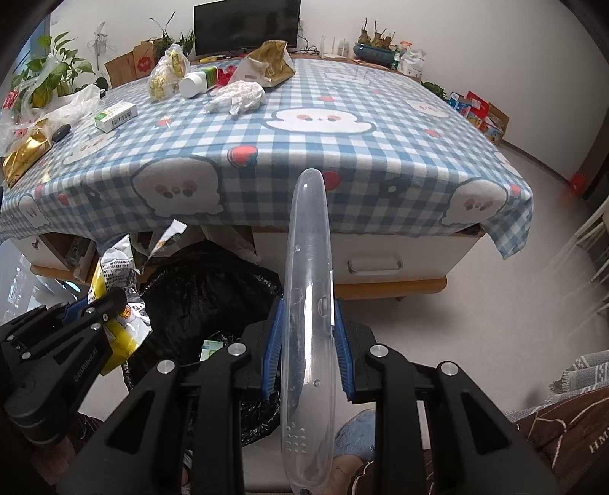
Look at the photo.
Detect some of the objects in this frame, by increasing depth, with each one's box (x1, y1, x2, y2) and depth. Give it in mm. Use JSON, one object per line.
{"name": "clear plastic bag", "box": [203, 81, 266, 115], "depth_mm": 218}
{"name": "black trash bag", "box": [123, 240, 282, 446], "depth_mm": 384}
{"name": "green potted plant", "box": [421, 81, 449, 102], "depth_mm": 1332}

